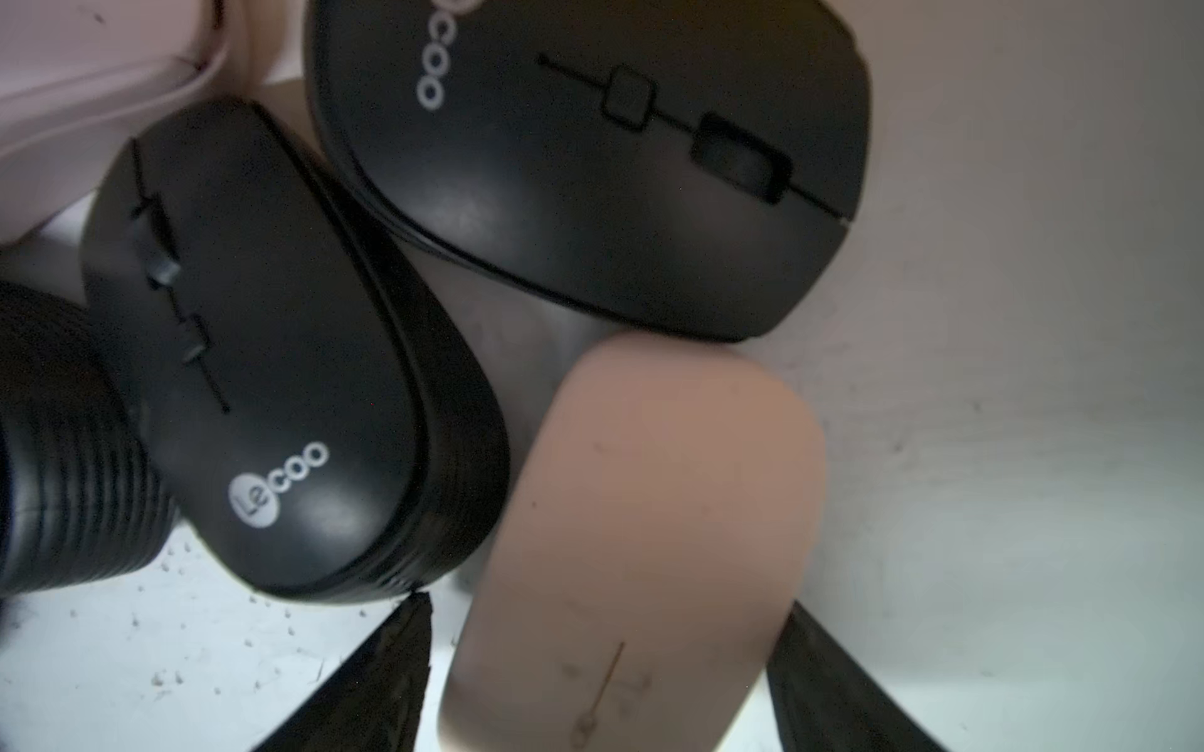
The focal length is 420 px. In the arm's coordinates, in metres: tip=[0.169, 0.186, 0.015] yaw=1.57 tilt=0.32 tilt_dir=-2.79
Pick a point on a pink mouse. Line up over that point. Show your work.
Pink mouse: pixel (651, 508)
Where the gripper would land: (604, 588)
Offset right in the image ≈ 0.011 m
Offset up in the image ≈ 0.031 m
Image right, in the arm's axes = (cos(yaw), sin(yaw)) = (cos(1.57), sin(1.57)) = (0.001, 1.000)
Image up, in the arm's axes = (-sin(yaw), cos(yaw)) = (-1.000, 0.001)
Move = offset right × image right + offset up × image up = 0.011 × (0.001, 1.000) + 0.031 × (-1.000, 0.001) = (-0.031, 0.011) m
Target = tip + move = (0.169, 0.186) + (-0.031, 0.011) = (0.138, 0.197) m
Distance to move = √((-0.031)² + 0.011²) = 0.033 m
Lined up already (within 0.02 m)? 0.033 ≥ 0.02, so no
